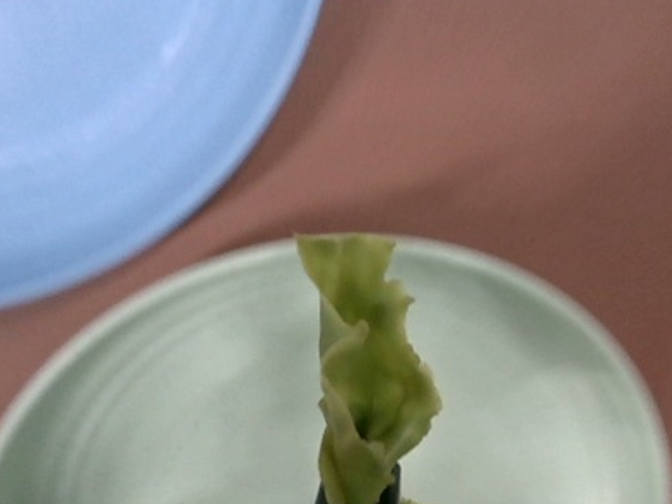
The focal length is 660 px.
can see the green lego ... no
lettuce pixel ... column 365, row 383
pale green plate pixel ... column 573, row 404
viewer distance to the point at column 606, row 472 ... 20.7 cm
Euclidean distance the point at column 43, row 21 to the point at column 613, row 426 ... 19.5 cm
